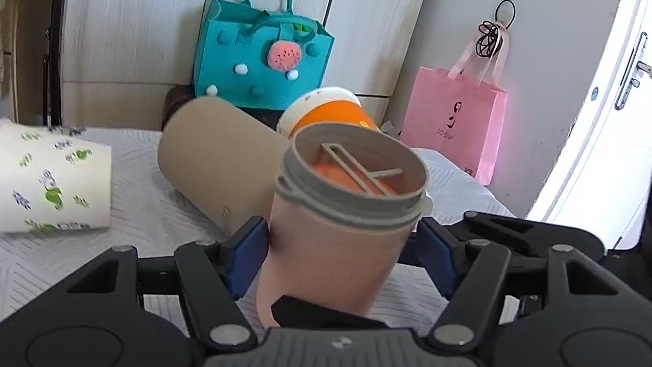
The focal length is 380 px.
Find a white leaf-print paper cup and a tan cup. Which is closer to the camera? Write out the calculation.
White leaf-print paper cup: at (48, 192), depth ≈ 16.3 cm
Tan cup: at (217, 167), depth ≈ 22.4 cm
Depths: 16.3 < 22.4
Closer: white leaf-print paper cup
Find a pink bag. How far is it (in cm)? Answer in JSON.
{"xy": [457, 126], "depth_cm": 98.2}
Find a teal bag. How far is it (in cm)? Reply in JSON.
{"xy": [263, 65], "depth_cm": 80.0}
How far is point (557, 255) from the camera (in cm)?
8.8
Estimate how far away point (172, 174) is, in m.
0.24
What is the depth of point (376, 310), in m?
0.22
